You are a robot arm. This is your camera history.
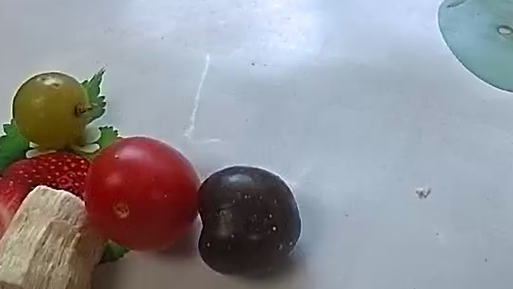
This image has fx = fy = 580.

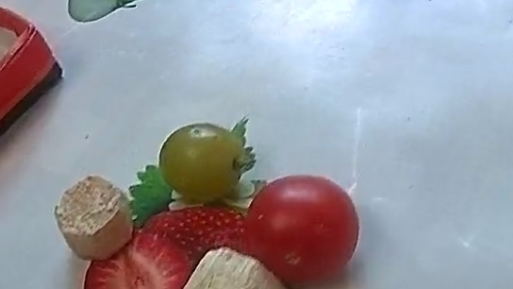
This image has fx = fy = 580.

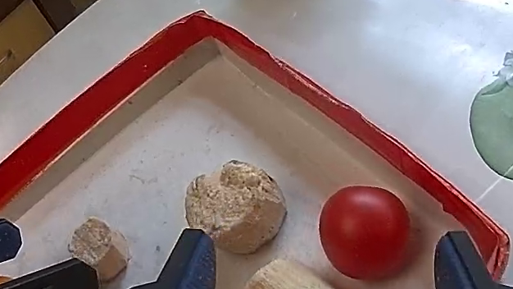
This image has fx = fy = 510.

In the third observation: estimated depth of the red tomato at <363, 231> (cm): 17
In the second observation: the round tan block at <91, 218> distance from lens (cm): 18
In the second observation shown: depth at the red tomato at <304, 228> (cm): 15
